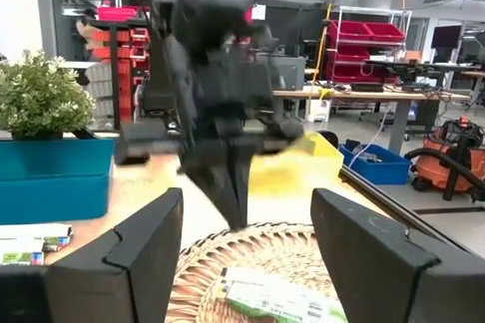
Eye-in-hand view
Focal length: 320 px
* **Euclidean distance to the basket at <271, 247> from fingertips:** 0.316 metres.
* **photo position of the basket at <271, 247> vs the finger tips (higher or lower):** Lower.
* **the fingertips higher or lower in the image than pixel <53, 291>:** Higher.
